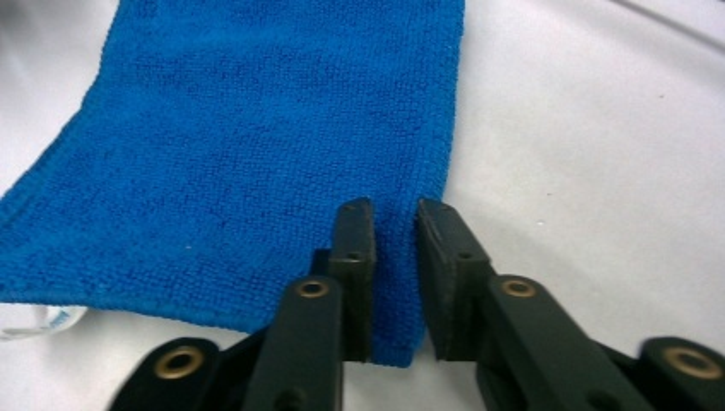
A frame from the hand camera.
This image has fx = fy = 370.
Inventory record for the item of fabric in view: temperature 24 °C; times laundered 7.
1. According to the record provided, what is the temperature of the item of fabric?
24 °C
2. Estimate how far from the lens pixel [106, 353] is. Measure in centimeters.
roughly 12.2 cm
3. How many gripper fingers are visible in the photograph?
Two gripper fingers are visible.
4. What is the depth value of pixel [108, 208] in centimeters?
roughly 11.7 cm
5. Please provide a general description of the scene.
A blue textured cloth lies on a white surface. The two dark fingers of a gripper extend from the bottom of the view and are positioned around one corner of it.
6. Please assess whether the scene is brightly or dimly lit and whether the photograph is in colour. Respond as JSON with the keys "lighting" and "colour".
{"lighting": "bright", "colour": true}
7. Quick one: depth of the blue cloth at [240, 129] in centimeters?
roughly 12.5 cm
